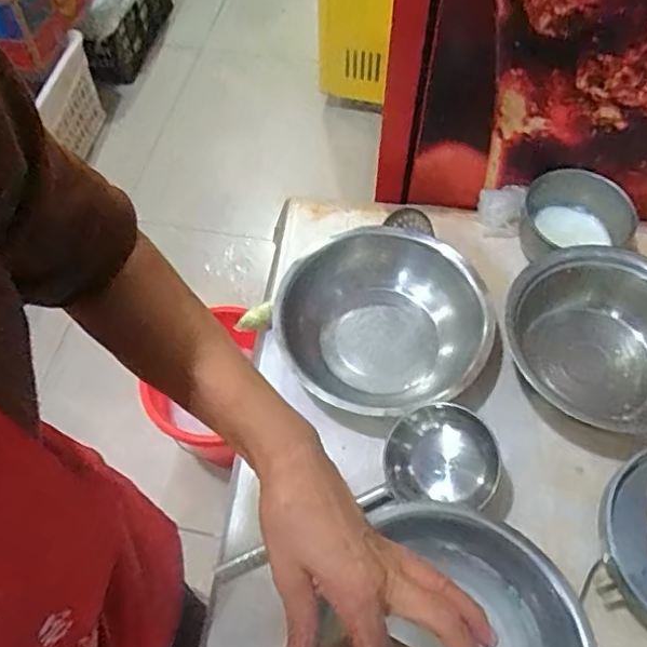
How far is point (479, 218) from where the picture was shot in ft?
3.56

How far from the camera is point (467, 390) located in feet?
2.77

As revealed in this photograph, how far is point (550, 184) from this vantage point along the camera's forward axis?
1.05 metres

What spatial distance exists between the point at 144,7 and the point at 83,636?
2146 mm

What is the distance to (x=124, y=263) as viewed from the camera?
0.43 m

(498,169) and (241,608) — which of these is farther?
(498,169)

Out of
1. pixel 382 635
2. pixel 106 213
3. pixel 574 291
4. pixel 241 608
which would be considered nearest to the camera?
pixel 382 635

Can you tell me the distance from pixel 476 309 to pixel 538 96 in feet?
1.08

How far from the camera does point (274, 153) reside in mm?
2139

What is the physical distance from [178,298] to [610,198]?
851 mm

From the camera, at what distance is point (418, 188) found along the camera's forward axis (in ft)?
3.81

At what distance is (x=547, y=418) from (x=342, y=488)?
0.63m

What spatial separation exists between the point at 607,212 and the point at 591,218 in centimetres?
2.7

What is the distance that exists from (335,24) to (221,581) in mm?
1486

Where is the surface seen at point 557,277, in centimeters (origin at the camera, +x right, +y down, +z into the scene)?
(36.7, -7.3, 97.6)

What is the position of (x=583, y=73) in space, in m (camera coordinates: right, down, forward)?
(0.370, -0.354, 0.887)

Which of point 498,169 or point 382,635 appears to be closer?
point 382,635

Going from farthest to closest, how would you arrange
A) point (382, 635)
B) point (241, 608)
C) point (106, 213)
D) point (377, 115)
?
point (377, 115)
point (241, 608)
point (106, 213)
point (382, 635)

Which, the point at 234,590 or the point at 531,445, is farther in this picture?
the point at 531,445

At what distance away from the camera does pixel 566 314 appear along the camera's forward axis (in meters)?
0.99

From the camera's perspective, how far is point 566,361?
98.3 cm

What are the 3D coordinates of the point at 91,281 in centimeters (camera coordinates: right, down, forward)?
(-16.5, -3.0, 44.2)

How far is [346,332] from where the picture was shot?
98.4cm
